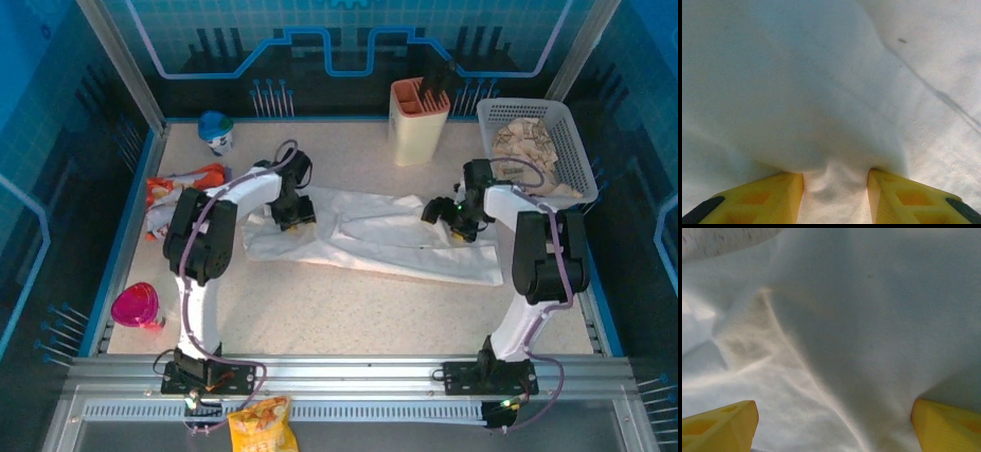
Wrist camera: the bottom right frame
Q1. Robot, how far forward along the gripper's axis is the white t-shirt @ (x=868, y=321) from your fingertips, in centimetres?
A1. 1.5

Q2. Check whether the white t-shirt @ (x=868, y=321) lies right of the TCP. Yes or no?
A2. yes

